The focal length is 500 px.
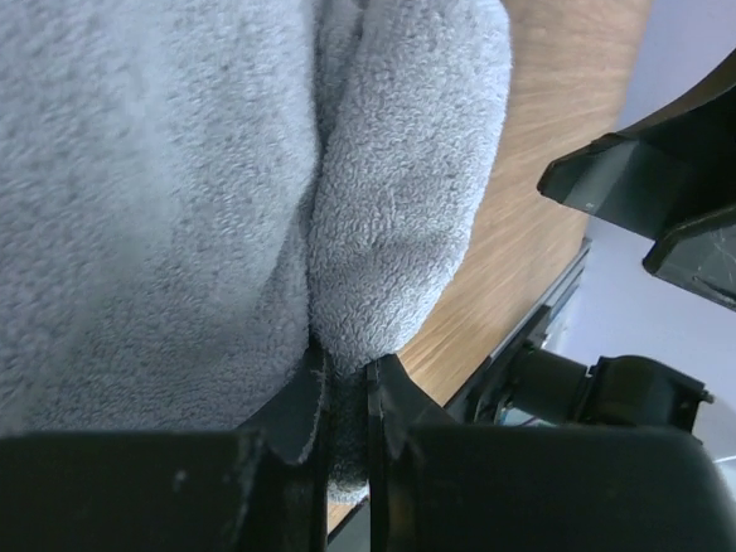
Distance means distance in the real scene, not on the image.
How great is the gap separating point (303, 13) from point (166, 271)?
68 millimetres

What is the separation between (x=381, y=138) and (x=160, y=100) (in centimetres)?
5.1

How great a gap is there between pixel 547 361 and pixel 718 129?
0.277m

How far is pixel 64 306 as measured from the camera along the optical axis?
92 mm

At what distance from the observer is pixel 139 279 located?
0.340 feet

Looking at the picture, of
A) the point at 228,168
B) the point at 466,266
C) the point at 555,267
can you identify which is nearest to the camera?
the point at 228,168

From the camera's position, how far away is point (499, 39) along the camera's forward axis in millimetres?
127

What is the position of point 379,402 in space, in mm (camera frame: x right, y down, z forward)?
(2, 24, 92)

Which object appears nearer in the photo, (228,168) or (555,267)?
(228,168)

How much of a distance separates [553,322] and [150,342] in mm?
584

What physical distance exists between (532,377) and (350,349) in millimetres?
357

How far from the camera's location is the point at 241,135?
111mm

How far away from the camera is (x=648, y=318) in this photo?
0.692 meters

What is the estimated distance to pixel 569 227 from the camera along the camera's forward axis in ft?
1.760

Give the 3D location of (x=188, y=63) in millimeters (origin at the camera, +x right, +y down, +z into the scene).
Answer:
(-35, -41, 97)

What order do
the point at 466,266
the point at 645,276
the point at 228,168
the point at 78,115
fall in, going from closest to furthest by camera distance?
the point at 78,115
the point at 228,168
the point at 466,266
the point at 645,276

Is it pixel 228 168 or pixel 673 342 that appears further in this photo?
pixel 673 342

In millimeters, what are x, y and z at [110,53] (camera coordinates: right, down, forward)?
(-43, -37, 83)

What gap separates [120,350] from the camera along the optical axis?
4.15 inches

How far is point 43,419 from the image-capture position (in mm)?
97

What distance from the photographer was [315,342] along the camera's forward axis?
0.134 m

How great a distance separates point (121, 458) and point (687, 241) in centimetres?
15.0

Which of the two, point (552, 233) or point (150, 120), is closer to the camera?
point (150, 120)
